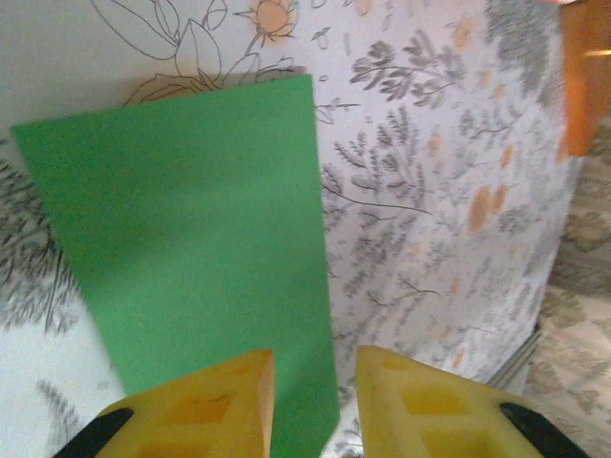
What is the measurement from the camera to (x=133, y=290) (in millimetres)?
115

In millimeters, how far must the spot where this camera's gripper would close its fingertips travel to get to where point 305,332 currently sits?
90

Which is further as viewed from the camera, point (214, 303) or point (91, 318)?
point (214, 303)

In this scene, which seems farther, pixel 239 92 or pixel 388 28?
pixel 388 28

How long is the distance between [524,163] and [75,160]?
0.38 metres

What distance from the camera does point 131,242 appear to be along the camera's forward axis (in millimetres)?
110

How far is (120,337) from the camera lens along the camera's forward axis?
11.8 centimetres

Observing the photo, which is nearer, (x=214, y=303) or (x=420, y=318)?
(x=214, y=303)

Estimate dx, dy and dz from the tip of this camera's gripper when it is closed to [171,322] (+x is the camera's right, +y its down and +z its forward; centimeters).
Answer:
(-4.9, -0.2, 3.4)

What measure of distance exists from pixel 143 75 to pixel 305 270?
102 millimetres

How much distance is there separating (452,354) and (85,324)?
337mm

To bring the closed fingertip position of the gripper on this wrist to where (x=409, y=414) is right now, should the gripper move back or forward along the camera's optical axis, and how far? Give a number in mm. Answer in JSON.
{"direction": "back", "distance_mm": 33}

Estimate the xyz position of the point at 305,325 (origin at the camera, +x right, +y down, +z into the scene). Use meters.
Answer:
(-0.001, 0.047, 0.182)

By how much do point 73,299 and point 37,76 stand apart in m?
0.06

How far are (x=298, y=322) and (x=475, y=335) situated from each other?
0.959 feet

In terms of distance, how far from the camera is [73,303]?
10.8 centimetres

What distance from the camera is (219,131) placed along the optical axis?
0.397ft

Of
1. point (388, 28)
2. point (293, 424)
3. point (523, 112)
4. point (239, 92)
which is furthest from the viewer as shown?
point (523, 112)

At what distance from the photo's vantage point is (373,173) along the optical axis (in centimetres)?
19.1

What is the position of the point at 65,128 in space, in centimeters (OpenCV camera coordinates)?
(-6.1, -2.5, 9.2)

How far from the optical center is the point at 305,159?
15.3 cm

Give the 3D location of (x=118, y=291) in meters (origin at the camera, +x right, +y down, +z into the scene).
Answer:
(-0.058, 0.019, 0.113)

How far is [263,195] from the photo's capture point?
0.14 metres

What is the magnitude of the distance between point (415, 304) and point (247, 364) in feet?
0.69

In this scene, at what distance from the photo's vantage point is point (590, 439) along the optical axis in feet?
2.09

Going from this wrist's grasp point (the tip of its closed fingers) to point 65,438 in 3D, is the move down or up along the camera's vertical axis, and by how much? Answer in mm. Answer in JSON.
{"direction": "down", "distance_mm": 32}

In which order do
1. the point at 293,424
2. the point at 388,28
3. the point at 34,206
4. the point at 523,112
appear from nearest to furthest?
the point at 34,206 < the point at 388,28 < the point at 293,424 < the point at 523,112
